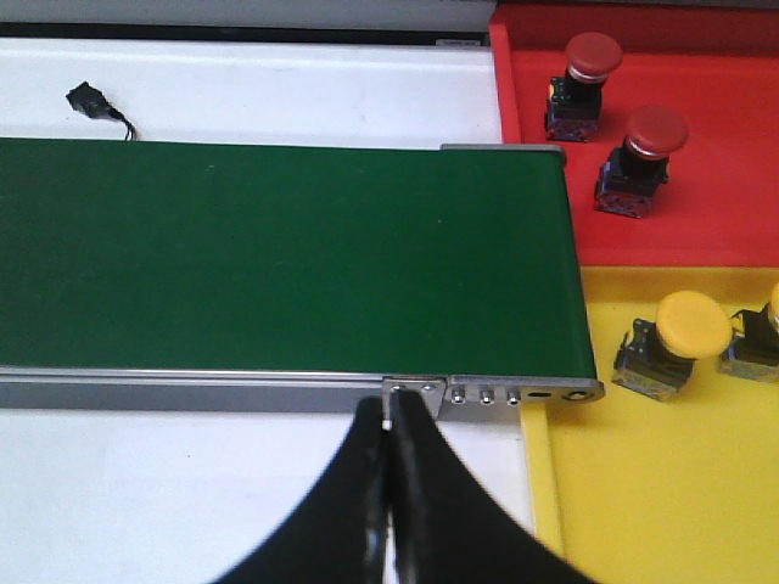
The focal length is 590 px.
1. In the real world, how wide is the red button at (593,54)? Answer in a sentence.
The width across the red button at (593,54) works out to 37 millimetres.
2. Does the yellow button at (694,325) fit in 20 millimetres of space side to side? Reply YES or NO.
NO
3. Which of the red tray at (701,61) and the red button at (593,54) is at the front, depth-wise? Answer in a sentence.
Comparing the red tray at (701,61) and the red button at (593,54), the smaller distance from the camera belongs to the red button.
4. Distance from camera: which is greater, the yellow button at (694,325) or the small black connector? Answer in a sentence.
Between the small black connector and the yellow button at (694,325), the one that lies farther from the camera is the small black connector.
